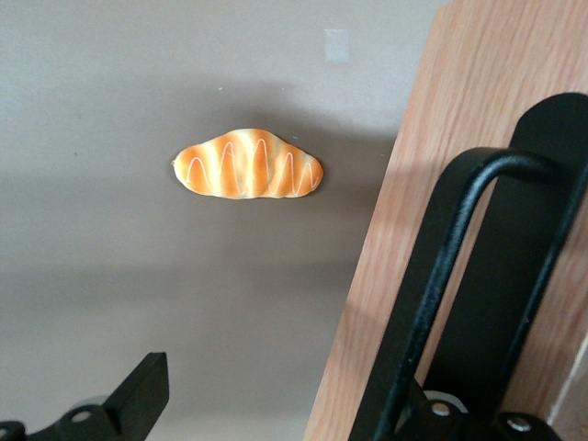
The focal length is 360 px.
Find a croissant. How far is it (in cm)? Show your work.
Position in the image: (248, 164)
Edges: (173, 163), (321, 163)
Size in pixels = 321 - 173 = 148 px
Physical size ≈ 13.1 cm
Depth = focal length × physical size / size in pixels = 360 × 13.1 / 148 = 31.9 cm
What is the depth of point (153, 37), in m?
0.289
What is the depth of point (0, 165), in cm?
28.3
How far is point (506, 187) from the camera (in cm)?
12.1
